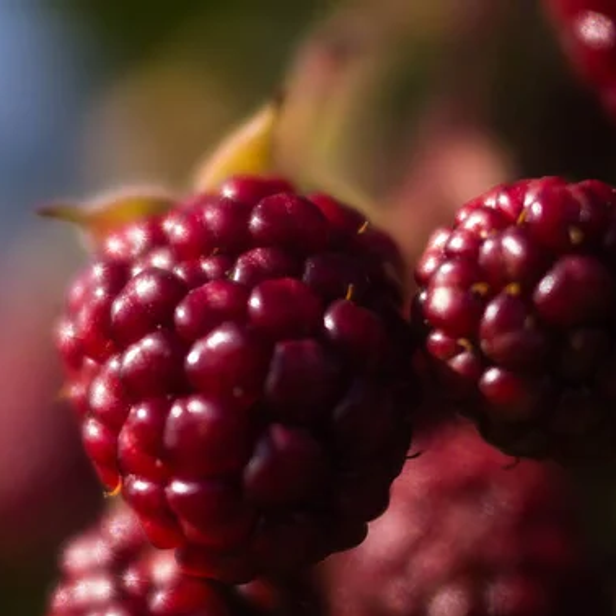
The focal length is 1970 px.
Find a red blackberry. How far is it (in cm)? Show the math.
Location: (245, 375)
Edges: (228, 183), (261, 571)
Apparent span = √((261 − 228)² + (571 − 183)²) = 389 px
Real span ≈ 2.0 cm
Depth = focal length × real span / apparent span = 1970 × 2.0 / 389 = 10.1 cm
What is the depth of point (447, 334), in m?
0.10
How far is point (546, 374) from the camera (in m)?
0.10
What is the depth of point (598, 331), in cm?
9.9
